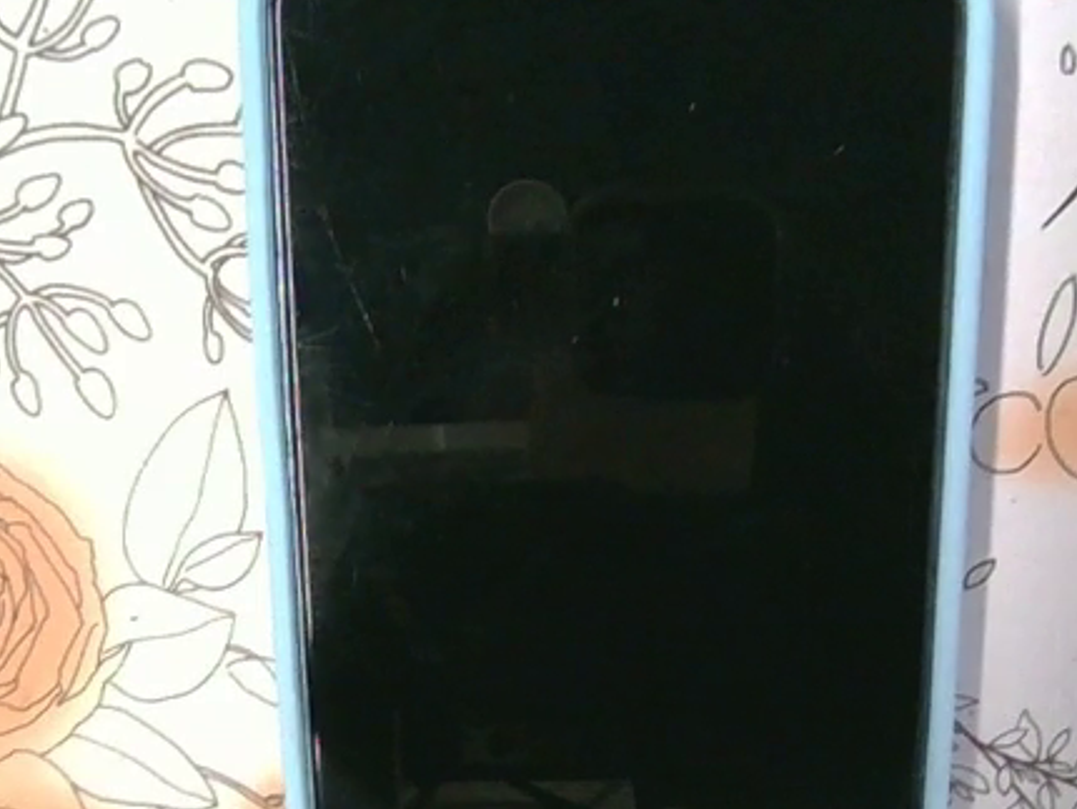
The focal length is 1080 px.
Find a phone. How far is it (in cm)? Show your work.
Location: (614, 113)
Edge pixels: (271, 503), (965, 503)
Size in pixels = 965 - 271 = 694 px
True size ≈ 8.2 cm
Depth = focal length × true size / size in pixels = 1080 × 8.2 / 694 = 12.8 cm
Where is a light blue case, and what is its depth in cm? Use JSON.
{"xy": [284, 614], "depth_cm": 13.1}
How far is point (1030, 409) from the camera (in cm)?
12.6
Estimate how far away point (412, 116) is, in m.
0.12
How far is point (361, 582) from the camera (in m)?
0.13
